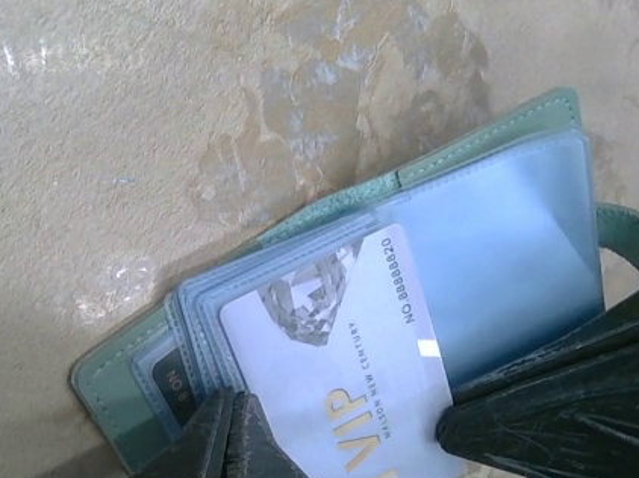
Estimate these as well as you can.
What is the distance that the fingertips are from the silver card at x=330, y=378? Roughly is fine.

3 cm

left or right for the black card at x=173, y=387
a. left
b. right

a

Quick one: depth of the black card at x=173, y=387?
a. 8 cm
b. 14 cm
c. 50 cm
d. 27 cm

b

